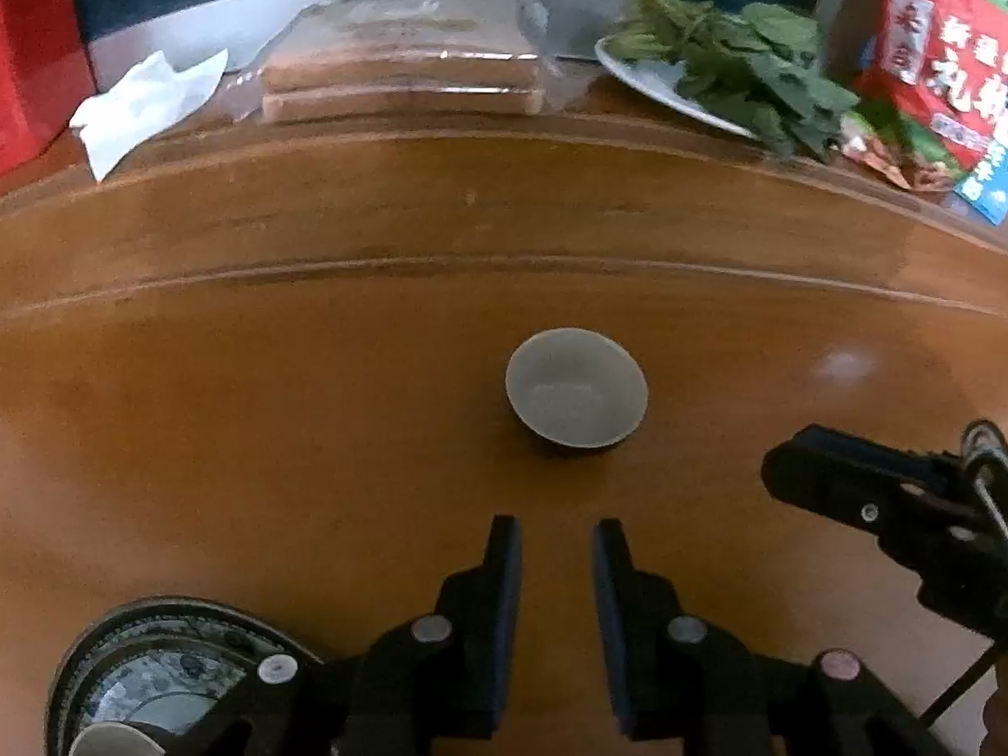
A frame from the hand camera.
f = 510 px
Operator: Any idea how wide the small white bowl at (577,397) is?
Options: 0.061 metres | 0.088 metres
Robot: 0.061 metres
Operator: What is the direct line distance between the small white bowl at (577,397) and the patterned plate at (163,663)?
Options: 0.929 metres | 0.096 metres | 0.435 metres | 0.204 metres
Robot: 0.204 metres
Operator: How far away from the viewer does the patterned plate at (163,663) sit?
Options: 0.062 metres | 0.126 metres | 0.520 metres | 0.256 metres
Robot: 0.126 metres
